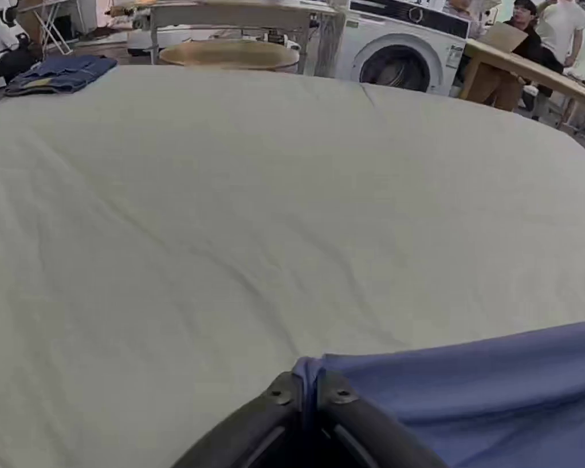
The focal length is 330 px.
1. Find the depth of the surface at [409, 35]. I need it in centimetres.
Estimated at 118.3 cm.
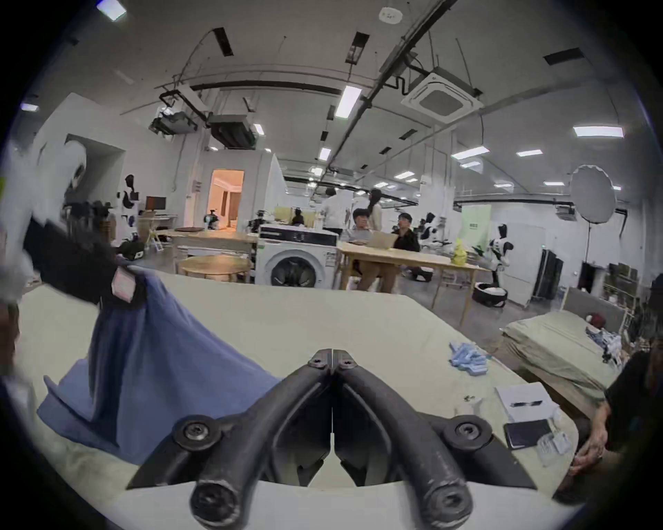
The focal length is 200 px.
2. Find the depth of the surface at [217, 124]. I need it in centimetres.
Estimated at 369.9 cm.
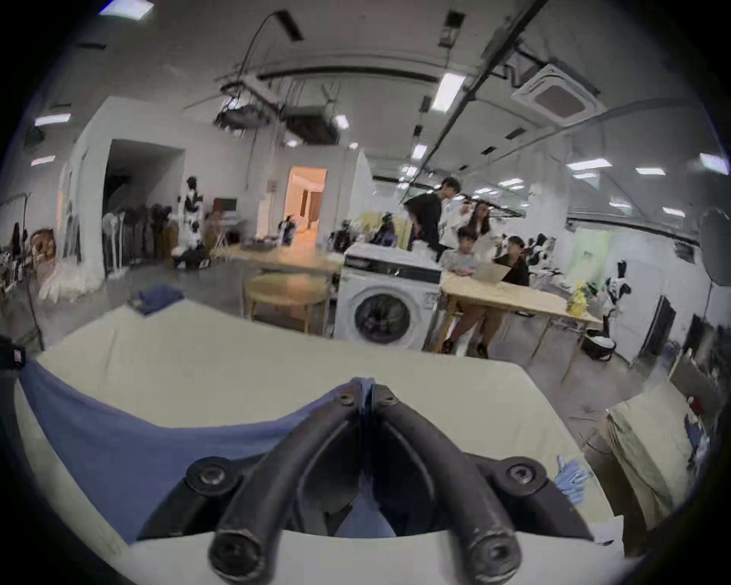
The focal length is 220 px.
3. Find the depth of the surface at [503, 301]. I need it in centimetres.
Estimated at 121.6 cm.
